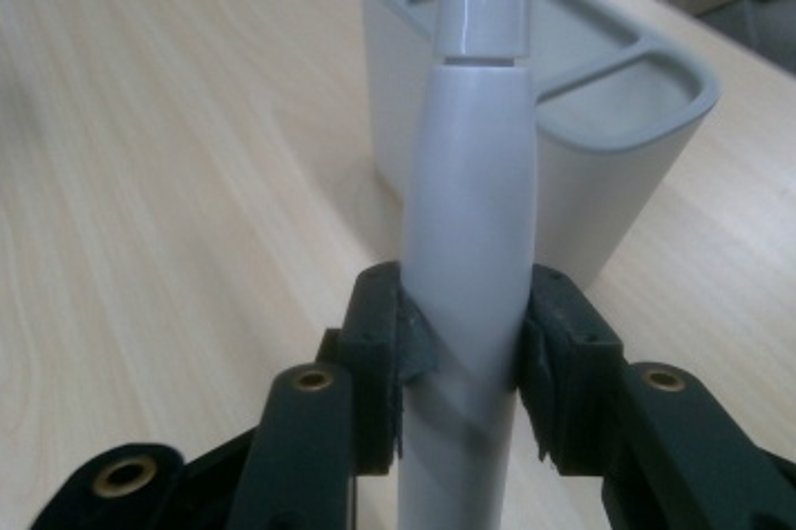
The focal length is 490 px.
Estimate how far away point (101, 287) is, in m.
0.243
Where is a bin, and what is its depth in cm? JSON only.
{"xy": [598, 144], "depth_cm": 14.8}
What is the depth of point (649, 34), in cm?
18.2
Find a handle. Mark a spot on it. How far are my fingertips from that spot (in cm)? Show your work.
Where the fingertips would meet: at (451, 296), depth ~ 11.2 cm
Handle: at (468, 258), depth ~ 8.4 cm
Forward = object depth - fingertip depth = 8.4 - 11.2 = -2.8 cm
Right of the fingertips ~ 0.1 cm
Down from the fingertips ~ -0.8 cm
Distance = sqrt(forward**2 + right**2 + down**2) = sqrt((-2.8)**2 + 0.1**2 + (-0.8)**2) = 2.9 cm
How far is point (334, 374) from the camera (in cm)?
7.1
